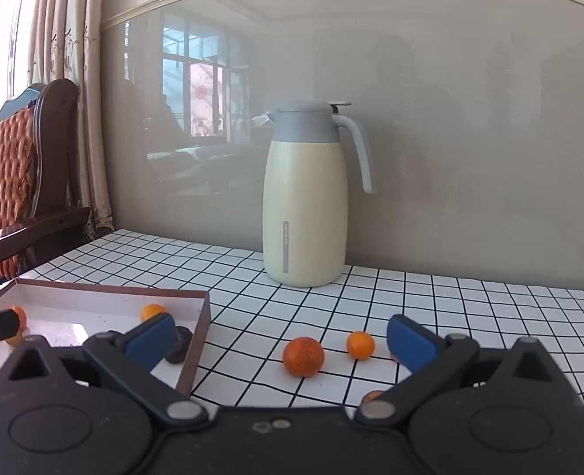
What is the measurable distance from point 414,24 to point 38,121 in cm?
81.9

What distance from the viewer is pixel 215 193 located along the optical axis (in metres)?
0.664

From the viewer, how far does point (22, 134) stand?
0.599 m

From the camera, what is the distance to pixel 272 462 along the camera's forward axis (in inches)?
1.74

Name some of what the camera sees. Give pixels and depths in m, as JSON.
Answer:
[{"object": "smaller orange", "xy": [360, 345], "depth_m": 0.334}, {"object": "cream thermos jug", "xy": [306, 199], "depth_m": 0.456}]

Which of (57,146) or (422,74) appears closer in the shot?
(422,74)

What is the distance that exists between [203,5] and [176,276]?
551mm

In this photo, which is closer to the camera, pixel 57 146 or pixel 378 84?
pixel 378 84

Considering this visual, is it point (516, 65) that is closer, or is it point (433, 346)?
point (433, 346)

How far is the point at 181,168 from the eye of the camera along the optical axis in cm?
67.7

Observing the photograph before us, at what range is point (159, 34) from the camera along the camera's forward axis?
23.51 inches

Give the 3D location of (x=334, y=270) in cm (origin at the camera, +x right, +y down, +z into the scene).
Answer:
(6.5, 5.0, 50.4)

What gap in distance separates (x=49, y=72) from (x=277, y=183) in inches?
30.63

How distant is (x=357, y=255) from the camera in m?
0.595

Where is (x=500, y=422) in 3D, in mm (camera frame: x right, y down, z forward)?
(41, 36, 47)

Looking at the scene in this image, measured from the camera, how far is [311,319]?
0.421 meters

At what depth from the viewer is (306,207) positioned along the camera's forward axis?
459mm

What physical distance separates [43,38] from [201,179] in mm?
699
